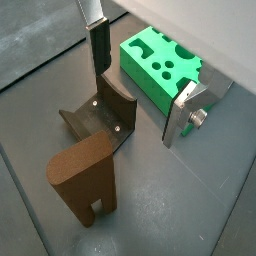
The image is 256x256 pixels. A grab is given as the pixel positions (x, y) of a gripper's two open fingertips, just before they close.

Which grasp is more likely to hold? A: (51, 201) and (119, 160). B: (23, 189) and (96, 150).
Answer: A

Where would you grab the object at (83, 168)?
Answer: [[51, 200], [117, 155]]

